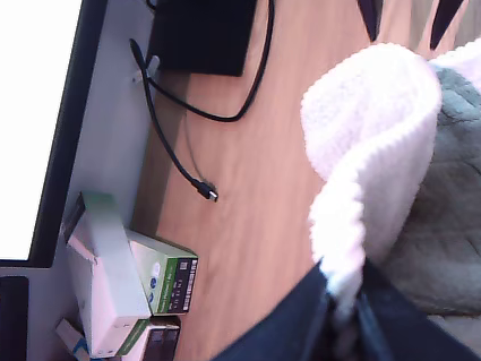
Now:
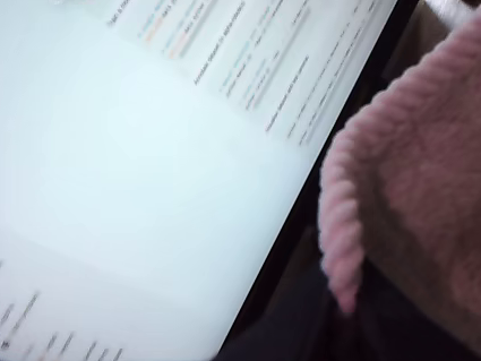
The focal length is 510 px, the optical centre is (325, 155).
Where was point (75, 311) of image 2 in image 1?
out of view
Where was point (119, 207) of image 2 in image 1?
out of view
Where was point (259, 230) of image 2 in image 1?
[41, 81]
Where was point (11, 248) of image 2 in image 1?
out of view
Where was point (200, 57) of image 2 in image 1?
out of view
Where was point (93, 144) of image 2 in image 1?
out of view
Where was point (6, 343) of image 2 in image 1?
out of view
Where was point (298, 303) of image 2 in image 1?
on the gripper
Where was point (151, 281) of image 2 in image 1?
out of view
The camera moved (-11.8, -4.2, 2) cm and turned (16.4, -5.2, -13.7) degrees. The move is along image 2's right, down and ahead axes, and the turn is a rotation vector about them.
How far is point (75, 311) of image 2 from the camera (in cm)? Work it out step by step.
Match in image 1: out of view, so can't triangulate
Estimated depth ≈ 31.3 cm
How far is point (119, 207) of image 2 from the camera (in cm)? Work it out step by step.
Match in image 1: out of view, so can't triangulate
Estimated depth ≈ 32.3 cm
